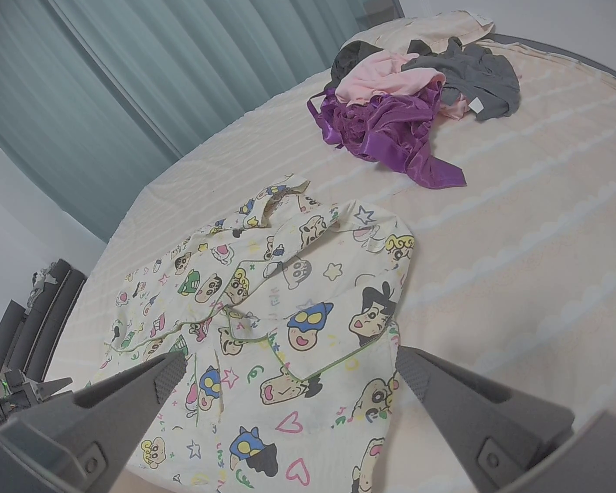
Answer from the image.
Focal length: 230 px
Is the point at 302,34 nearer to the point the photo was taken from than the point at 275,388?
No
Which is farther out, the point at 315,210 or the point at 392,351?
The point at 315,210, I'd say.
Along the viewing direction, how far away is the point at 371,424?
13.3 cm, roughly.
Which of the point at 479,181 and the point at 278,57 is the camera farther from?
That's the point at 278,57.
If you measured straight from the point at 302,34 to the point at 275,388 with a ruler, what would you get?
They're about 167.7 cm apart.
